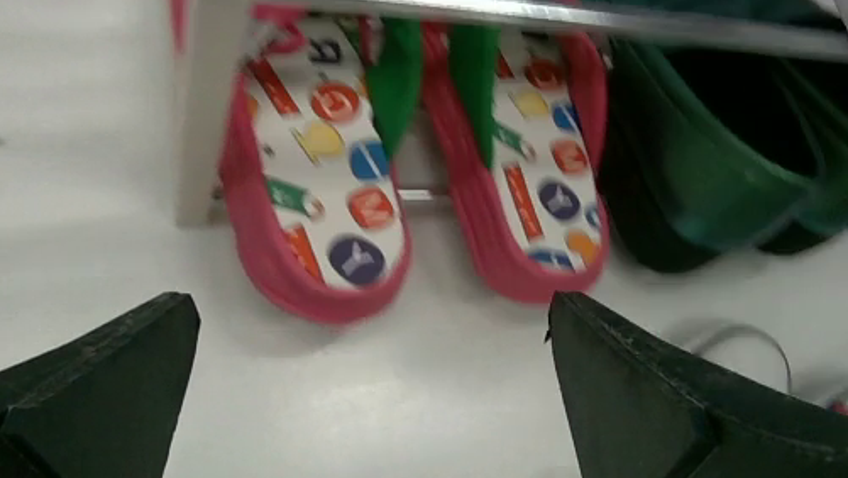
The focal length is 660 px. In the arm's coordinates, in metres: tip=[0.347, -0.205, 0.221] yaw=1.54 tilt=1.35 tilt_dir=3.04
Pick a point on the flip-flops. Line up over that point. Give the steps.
Flip-flops: pixel (330, 163)
Going straight down, the gripper lands at: (247, 437)
Error right in the image: about 0.019 m
Error up in the image: about 0.119 m
Image right, in the arm's axes = (cos(yaw), sin(yaw)) = (cos(1.54), sin(1.54)) = (0.031, 1.000)
Image up, in the arm's axes = (-sin(yaw), cos(yaw)) = (-1.000, 0.031)
Move = error right * image right + error up * image up = 0.019 * (0.031, 1.000) + 0.119 * (-1.000, 0.031) = (-0.118, 0.023) m
Goal = tip + move = (0.347, -0.205) + (-0.118, 0.023) = (0.229, -0.182) m
Distance to move = sqrt((-0.118)^2 + 0.023^2) = 0.120 m
Lined up before moving (within 0.02 m)? 0.120 >= 0.02, so no
